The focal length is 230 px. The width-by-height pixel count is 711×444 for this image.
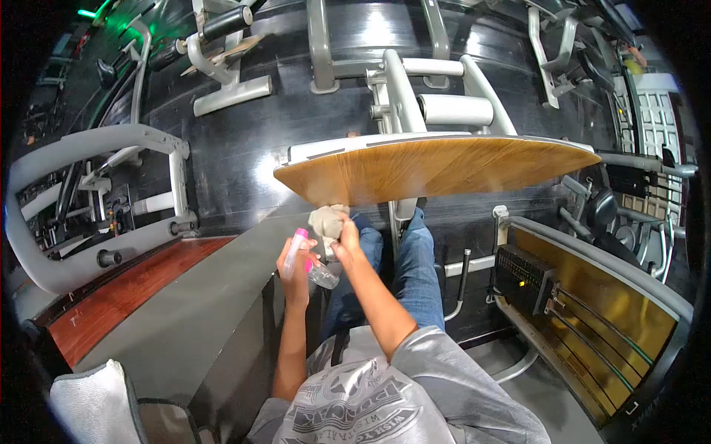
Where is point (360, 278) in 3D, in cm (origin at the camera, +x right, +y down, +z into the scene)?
(1.1, 9.8, 43.7)

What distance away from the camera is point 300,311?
0.36 metres

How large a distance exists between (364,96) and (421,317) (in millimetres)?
1058

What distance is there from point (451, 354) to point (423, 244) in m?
0.50

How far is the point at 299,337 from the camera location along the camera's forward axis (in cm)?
36.3

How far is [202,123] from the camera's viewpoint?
1.00m

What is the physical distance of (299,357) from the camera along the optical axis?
357 millimetres

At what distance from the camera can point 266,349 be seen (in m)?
0.38

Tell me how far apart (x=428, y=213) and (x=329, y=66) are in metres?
0.93

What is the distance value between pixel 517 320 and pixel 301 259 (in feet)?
4.46

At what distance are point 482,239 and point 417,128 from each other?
1.14 metres

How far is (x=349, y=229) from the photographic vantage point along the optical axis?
0.50m

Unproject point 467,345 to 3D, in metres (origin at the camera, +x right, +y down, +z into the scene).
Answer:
(0.794, 0.830, 1.306)

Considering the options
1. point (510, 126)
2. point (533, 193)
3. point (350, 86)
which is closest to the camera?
point (510, 126)

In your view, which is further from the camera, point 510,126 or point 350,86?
point 350,86

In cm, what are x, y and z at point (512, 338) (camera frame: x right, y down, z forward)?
(99.1, 69.8, 105.2)

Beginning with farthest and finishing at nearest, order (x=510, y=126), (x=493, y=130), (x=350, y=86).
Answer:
1. (x=350, y=86)
2. (x=493, y=130)
3. (x=510, y=126)

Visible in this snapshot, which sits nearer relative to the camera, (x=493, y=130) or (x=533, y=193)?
(x=493, y=130)

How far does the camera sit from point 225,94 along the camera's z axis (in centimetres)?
91.8

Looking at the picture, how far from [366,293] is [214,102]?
4.071 ft

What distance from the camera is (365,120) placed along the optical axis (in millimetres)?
1103

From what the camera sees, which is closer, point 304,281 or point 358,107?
point 304,281

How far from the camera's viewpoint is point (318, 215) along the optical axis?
486 millimetres
